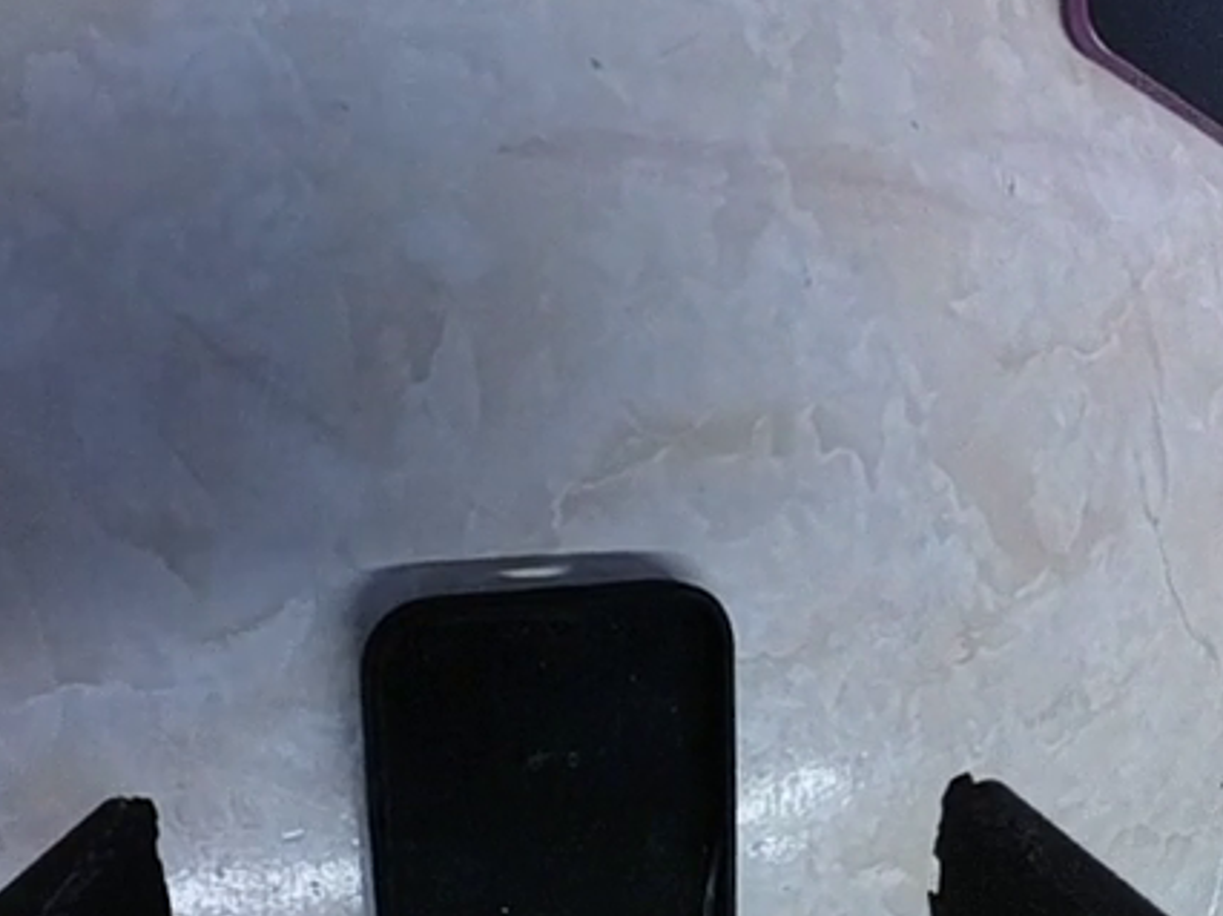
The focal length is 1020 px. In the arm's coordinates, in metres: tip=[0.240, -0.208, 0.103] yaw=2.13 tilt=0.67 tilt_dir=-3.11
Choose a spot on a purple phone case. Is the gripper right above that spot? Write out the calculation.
Purple phone case: pixel (1075, 7)
Spot straight below the gripper: (366, 681)
Gap right in the image ~ 0.211 m
Gap up in the image ~ 0.171 m
Image right, in the arm's axes = (cos(yaw), sin(yaw)) = (cos(2.13), sin(2.13)) = (-0.531, 0.848)
Image up, in the arm's axes = (-sin(yaw), cos(yaw)) = (-0.848, -0.531)
Move = gap right * image right + gap up * image up = 0.211 * (-0.531, 0.848) + 0.171 * (-0.848, -0.531) = (-0.257, 0.088) m
New position = tip + move = (0.240, -0.208) + (-0.257, 0.088) = (-0.017, -0.120) m
Length of the move = sqrt((-0.257)**2 + 0.088**2) = 0.272 m
Lined up (within 0.02 m)? 0.272 >= 0.02, so no
